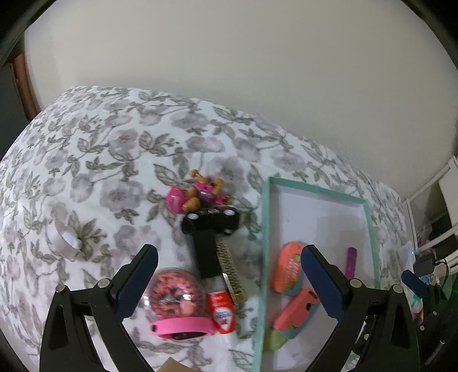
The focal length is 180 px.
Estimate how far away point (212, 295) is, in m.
0.169
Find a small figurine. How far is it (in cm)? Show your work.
Pixel: (204, 191)
Endpoints: (166, 196), (223, 183)
Apparent span = sqrt((223 - 166)**2 + (196 - 183)**2) = 58 px
True span ~ 7.7 cm
Distance from the camera = focal length * true span / apparent span = 180 * 7.7 / 58 = 23.9 cm
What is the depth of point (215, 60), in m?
0.303
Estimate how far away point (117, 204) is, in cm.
21.5
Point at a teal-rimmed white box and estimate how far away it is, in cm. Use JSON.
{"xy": [277, 190], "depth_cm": 26.9}
